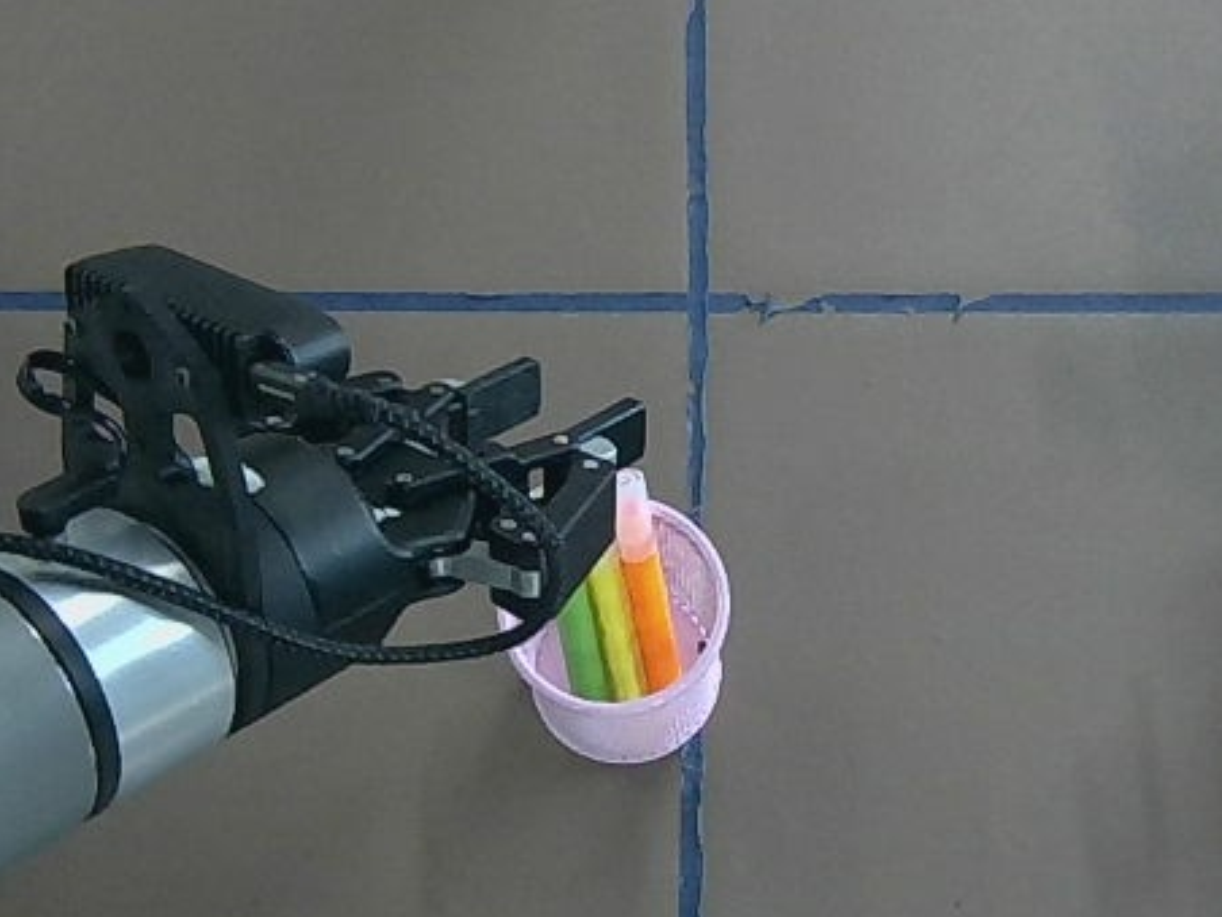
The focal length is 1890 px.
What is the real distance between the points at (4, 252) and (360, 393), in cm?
35.9
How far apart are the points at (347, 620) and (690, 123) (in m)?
0.47
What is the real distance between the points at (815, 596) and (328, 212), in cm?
30.2
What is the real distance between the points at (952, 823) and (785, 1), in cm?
42.6
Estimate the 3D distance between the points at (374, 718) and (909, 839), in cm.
23.9
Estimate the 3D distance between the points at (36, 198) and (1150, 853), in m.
0.60
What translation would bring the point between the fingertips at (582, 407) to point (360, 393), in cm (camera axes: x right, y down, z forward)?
-7.2, -0.3, -2.6
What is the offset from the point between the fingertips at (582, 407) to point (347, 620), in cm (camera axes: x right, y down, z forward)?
-5.7, 6.9, -12.3
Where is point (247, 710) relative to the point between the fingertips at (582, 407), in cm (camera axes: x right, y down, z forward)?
-8.7, 9.5, -11.5
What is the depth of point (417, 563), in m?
0.56
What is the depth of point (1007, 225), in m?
0.91
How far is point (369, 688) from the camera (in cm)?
82.9
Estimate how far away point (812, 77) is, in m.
0.94
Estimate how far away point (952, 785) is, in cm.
81.7
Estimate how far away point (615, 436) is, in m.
0.63
